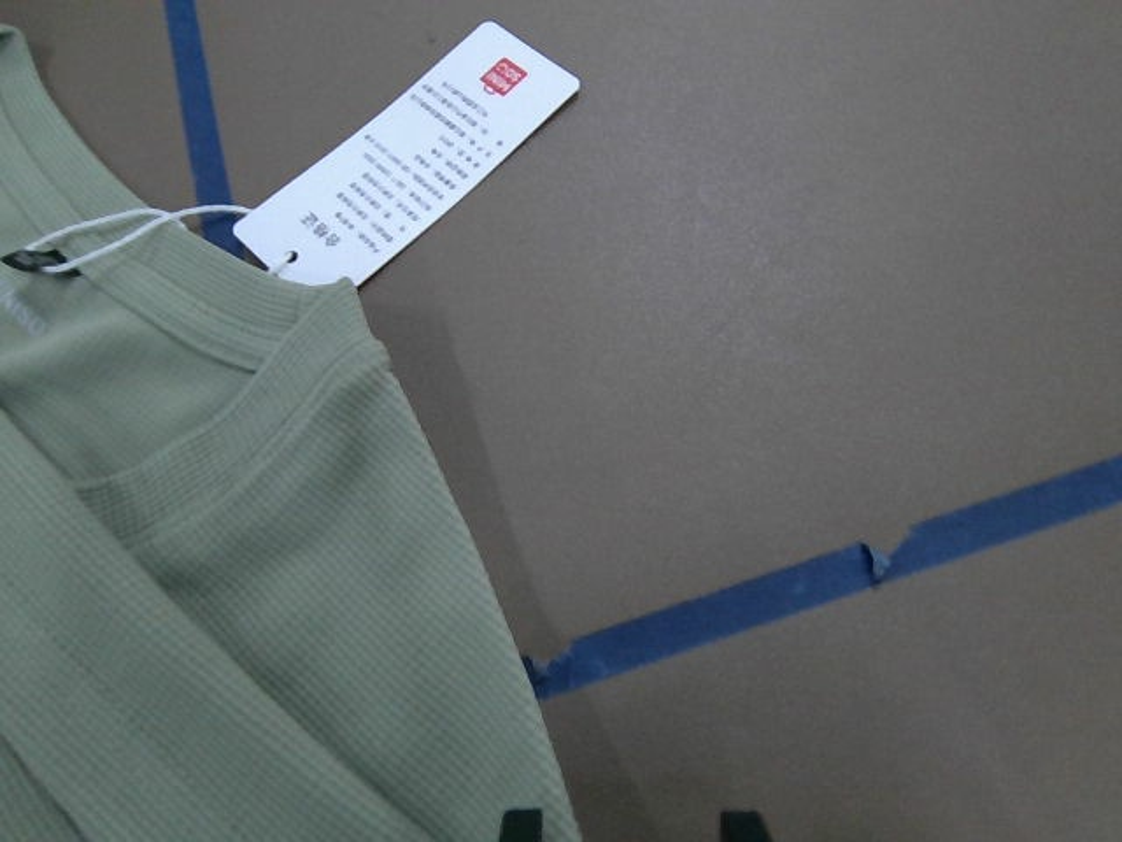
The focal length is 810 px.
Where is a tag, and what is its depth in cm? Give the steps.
Position in the image: (395, 176)
Opposite edges: (282, 266), (541, 57)
Span in the image = √((541 − 282)² + (266 − 57)²) = 333 px
True span ≈ 9.8 cm
Distance = focal length × true span ÷ span in the image = 810 × 9.8 ÷ 333 = 23.8 cm
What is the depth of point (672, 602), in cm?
17.6
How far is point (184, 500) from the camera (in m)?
0.196
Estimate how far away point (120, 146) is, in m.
0.245
